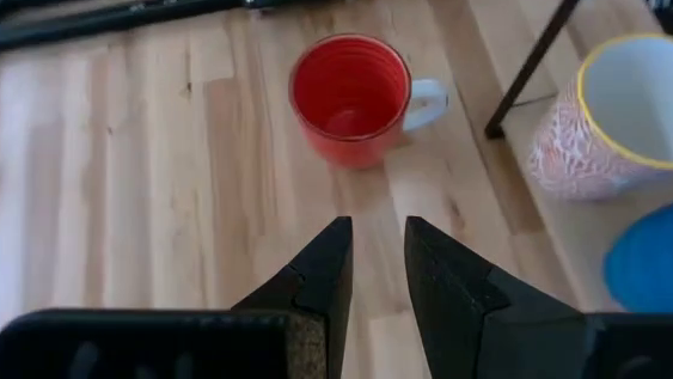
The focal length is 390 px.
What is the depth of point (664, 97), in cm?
22.2
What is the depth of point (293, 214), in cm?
35.0
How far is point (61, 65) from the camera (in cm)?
41.4
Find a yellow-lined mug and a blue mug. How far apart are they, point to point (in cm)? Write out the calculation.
Yellow-lined mug: pixel (634, 126), depth ≈ 22.2 cm
Blue mug: pixel (665, 271), depth ≈ 21.2 cm
Gap in the image plane ≈ 8.2 cm
Depth gap = 22.2 − 21.2 = 1.0 cm
Distance = √(gap in the image plane² + depth gap²) = √(8.2² + 1.0²) = 8.3 cm
